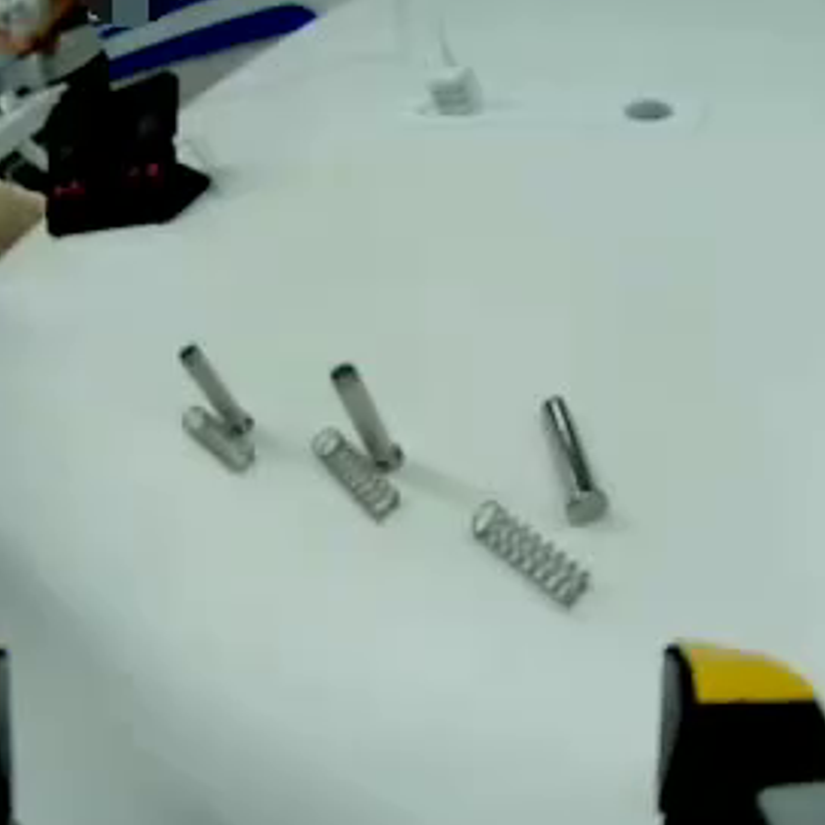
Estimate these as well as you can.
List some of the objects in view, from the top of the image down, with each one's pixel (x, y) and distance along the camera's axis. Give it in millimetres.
- small white device: [453, 86]; 501 mm
- metal pin: [347, 380]; 250 mm
- metal pin: [207, 432]; 333 mm
- metal spring: [356, 474]; 280 mm
- metal pin: [586, 501]; 220 mm
- metal spring: [495, 529]; 236 mm

